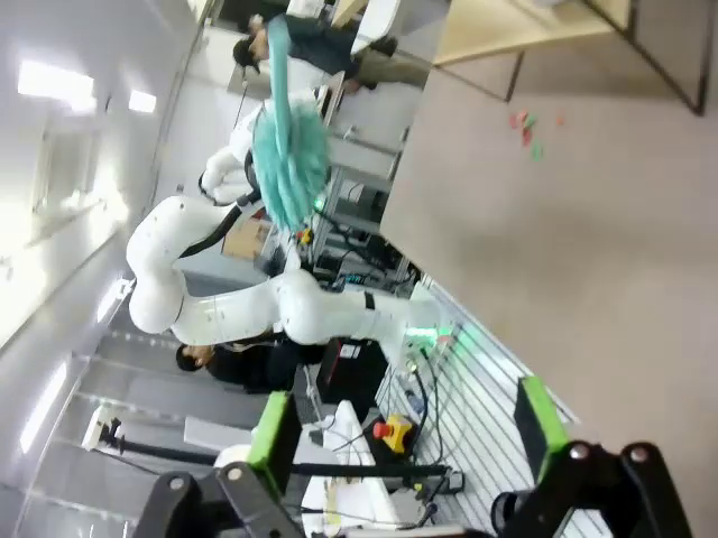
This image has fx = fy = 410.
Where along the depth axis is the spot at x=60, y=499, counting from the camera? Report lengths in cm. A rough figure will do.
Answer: From where the picture was taken, the spot at x=60, y=499 is about 200 centimetres away.
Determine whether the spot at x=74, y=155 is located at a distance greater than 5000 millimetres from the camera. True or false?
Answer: False.
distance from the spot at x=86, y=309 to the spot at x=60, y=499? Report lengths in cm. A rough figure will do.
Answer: Going straight from the spot at x=86, y=309 to the spot at x=60, y=499 covers 199 centimetres.
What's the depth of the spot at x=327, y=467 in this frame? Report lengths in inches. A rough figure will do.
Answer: In this image, the depth of the spot at x=327, y=467 is roughly 23 inches.
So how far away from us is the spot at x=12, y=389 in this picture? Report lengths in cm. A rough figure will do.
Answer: The camera sees the spot at x=12, y=389 at a depth of 195 centimetres.
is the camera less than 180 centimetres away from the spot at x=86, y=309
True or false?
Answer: False.
